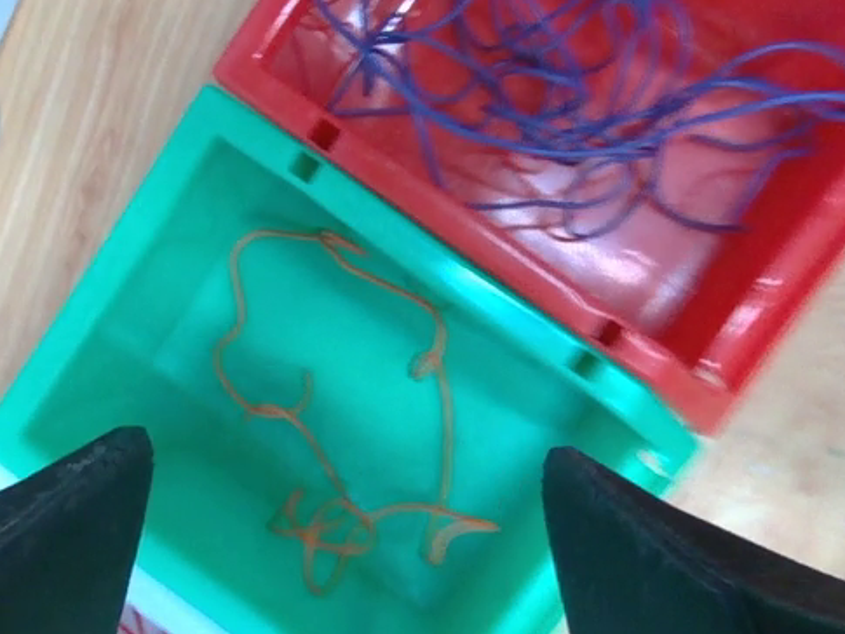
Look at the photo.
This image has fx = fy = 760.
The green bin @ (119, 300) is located 9.4 centimeters from the end effector's fingertips.
